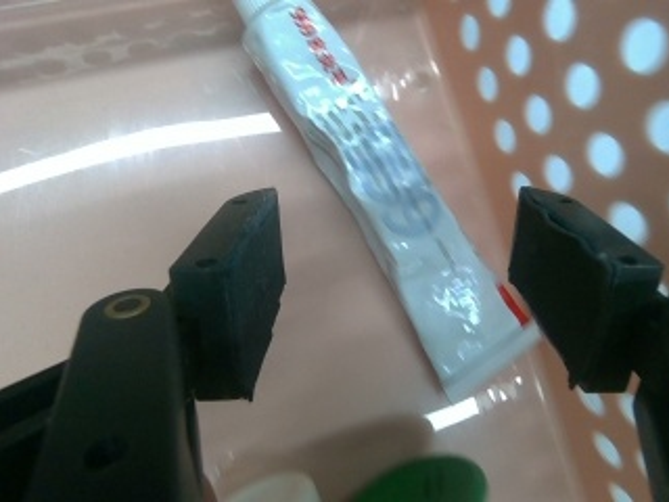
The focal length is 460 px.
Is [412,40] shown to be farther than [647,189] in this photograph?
Yes

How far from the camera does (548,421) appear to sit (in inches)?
5.36

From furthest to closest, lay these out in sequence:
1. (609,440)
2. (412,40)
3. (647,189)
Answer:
(412,40) → (609,440) → (647,189)

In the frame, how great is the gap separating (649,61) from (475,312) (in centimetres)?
7.3

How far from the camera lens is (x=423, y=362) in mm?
134

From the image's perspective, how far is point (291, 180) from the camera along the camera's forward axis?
0.133 m

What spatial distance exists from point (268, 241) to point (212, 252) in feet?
0.060

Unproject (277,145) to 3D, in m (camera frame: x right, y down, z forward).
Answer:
(-0.016, -0.031, 0.133)

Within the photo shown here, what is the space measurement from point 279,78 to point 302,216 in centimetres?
3.8

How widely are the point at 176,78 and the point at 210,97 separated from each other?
0.010 m

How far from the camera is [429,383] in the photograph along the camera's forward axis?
0.133m

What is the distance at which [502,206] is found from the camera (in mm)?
131

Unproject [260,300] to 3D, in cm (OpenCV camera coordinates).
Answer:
(-1.4, 1.0, 9.1)

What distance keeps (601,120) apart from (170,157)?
0.108m

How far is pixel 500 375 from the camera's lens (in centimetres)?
13.5

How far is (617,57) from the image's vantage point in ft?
0.264

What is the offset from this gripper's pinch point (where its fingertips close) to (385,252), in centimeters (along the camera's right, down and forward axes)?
(0.0, 0.5, 1.7)

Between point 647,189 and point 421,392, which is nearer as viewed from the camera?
point 647,189

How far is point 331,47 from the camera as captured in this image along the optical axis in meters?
0.117

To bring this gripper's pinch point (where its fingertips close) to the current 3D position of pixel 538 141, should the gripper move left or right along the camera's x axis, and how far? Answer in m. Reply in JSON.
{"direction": "right", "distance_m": 0.036}

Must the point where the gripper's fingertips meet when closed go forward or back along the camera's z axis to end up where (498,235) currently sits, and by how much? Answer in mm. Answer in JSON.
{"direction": "forward", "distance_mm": 30}

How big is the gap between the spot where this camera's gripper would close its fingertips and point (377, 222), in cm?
1.5

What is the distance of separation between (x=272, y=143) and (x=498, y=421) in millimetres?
107

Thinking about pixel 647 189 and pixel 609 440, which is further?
pixel 609 440

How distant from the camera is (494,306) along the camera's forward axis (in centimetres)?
12.6

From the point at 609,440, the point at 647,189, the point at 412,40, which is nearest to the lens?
the point at 647,189

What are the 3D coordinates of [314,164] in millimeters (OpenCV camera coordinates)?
(-6, -25, 134)
